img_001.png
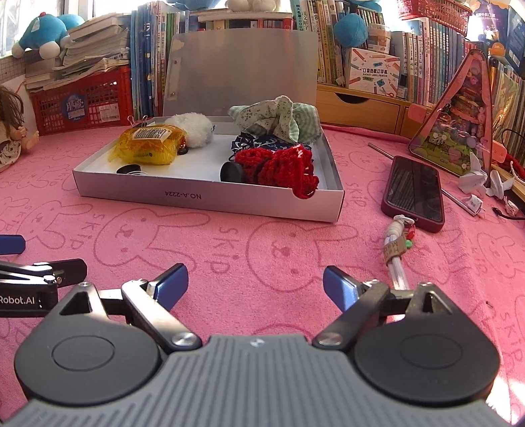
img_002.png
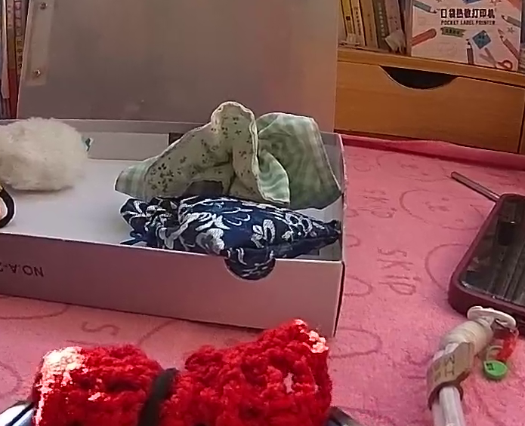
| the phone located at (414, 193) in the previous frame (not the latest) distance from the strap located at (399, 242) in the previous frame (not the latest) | 126 millimeters |
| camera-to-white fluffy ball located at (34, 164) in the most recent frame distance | 359 millimeters |
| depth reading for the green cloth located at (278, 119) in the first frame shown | 314 millimeters |
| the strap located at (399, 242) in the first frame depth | 178 millimeters |
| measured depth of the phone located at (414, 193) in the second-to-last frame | 266 millimeters |
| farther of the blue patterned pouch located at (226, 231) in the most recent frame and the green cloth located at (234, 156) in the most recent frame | the green cloth |
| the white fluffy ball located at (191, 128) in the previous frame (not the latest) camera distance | 345 millimeters |
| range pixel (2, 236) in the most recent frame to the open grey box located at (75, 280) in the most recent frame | 39 millimeters |
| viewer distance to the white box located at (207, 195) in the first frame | 224 millimeters |
